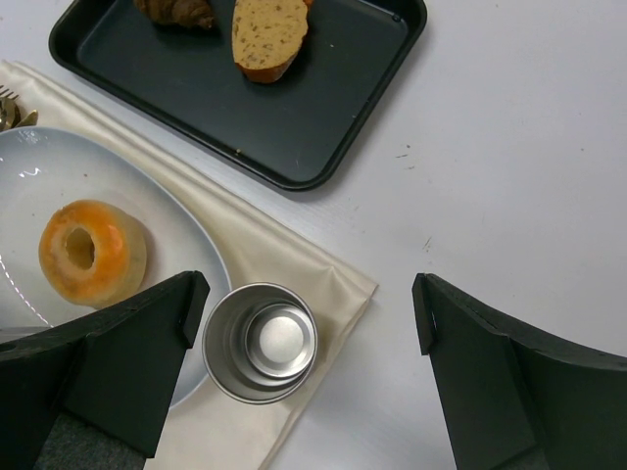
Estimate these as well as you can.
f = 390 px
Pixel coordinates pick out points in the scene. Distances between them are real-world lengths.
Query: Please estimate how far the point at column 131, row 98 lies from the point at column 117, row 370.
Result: Best guess: 36.9 centimetres.
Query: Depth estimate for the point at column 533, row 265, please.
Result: It's about 32.6 centimetres away.
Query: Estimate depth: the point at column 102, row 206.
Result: About 32.8 centimetres from the camera.
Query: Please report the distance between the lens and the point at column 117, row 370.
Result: It's 9.5 centimetres away.
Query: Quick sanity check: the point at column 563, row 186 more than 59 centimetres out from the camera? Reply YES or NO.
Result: NO
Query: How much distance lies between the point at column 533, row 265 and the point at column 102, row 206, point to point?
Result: I get 37.3 centimetres.
